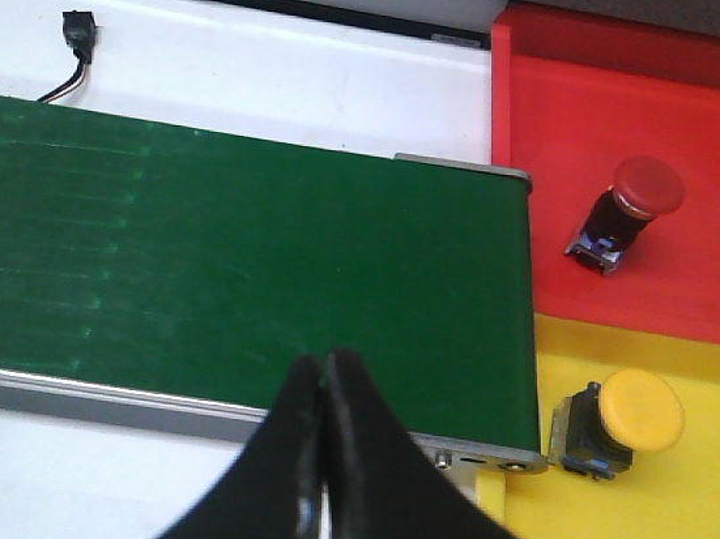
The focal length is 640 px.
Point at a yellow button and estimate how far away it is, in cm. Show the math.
Location: (627, 416)
Edges: (600, 411), (684, 411)
Apparent size = 684 - 600 = 84 px
Real size ≈ 3.7 cm
Distance = focal length · real size / apparent size = 640 · 3.7 / 84 = 28.2 cm
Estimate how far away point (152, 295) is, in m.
0.30
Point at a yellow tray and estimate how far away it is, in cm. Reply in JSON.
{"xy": [691, 505], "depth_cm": 34.4}
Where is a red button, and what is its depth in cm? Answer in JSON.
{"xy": [635, 201], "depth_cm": 35.5}
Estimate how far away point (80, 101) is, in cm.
44.3
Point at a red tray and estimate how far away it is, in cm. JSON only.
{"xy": [587, 102], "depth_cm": 48.9}
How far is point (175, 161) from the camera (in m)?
0.34
